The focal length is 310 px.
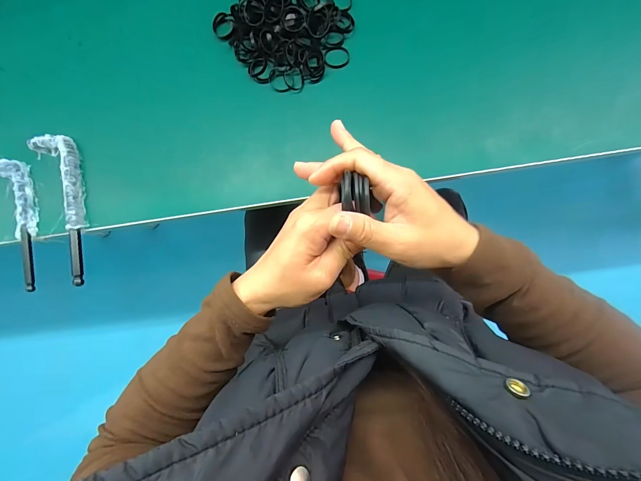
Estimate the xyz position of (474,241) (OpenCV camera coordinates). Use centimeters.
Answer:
(11.4, 0.1, 23.3)

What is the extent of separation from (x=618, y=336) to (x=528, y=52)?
1.017 ft

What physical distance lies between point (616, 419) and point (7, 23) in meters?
0.678

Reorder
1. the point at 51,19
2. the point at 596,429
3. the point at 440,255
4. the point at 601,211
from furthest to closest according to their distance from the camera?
the point at 601,211
the point at 51,19
the point at 440,255
the point at 596,429

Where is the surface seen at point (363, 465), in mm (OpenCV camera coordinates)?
(23, 118, 166)

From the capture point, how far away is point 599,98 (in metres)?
0.346

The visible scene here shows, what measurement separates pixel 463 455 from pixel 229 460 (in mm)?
125

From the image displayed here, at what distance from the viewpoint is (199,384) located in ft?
0.872

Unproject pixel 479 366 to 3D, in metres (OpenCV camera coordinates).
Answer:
(0.088, 0.070, 0.175)

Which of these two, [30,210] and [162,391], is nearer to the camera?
[162,391]

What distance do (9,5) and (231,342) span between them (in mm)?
512

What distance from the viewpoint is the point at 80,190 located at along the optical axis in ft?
1.216

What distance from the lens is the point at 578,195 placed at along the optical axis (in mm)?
1173

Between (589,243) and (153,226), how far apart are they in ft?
5.713

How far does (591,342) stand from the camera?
24.9 centimetres

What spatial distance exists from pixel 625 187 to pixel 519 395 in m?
1.308

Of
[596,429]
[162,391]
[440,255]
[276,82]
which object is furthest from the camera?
[276,82]

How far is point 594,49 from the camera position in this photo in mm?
348

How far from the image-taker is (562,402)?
0.499 feet

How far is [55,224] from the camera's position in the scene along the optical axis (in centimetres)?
37.1

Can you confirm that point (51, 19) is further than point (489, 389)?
Yes

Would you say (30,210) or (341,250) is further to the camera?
(30,210)

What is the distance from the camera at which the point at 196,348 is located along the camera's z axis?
260mm
